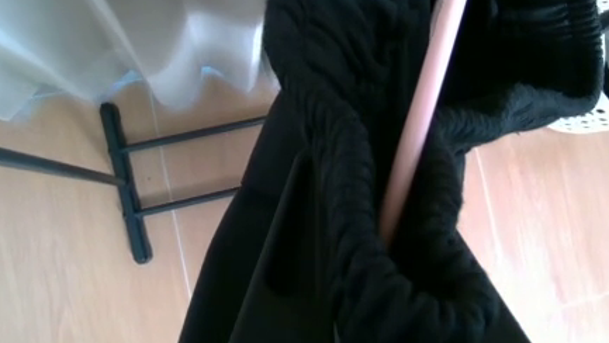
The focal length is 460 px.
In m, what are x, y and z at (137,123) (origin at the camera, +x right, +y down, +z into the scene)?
(-0.428, -0.125, 1.191)

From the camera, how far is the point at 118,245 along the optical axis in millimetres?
1161

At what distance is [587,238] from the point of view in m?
1.304

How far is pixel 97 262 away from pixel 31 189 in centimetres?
24.6

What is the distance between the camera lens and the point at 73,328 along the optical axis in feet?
3.700

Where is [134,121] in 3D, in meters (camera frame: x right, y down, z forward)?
(-0.435, -0.129, 1.191)

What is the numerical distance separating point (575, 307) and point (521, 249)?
0.240 meters

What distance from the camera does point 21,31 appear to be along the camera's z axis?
71.5cm

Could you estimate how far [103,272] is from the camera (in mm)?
1150

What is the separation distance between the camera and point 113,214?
116.7 cm

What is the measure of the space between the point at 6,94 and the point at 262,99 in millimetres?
589

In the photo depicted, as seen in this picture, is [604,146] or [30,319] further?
[604,146]

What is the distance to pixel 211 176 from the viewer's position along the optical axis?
1.196 metres

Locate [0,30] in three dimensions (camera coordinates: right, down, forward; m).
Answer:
(-0.446, -0.208, 0.685)

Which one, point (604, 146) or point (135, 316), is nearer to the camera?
point (135, 316)

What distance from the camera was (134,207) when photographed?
115.4 centimetres

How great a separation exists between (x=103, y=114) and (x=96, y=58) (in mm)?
237

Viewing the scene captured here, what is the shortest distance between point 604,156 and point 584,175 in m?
0.087

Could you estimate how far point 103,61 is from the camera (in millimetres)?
990

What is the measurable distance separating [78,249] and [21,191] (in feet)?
0.657

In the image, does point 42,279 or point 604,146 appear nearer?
point 42,279
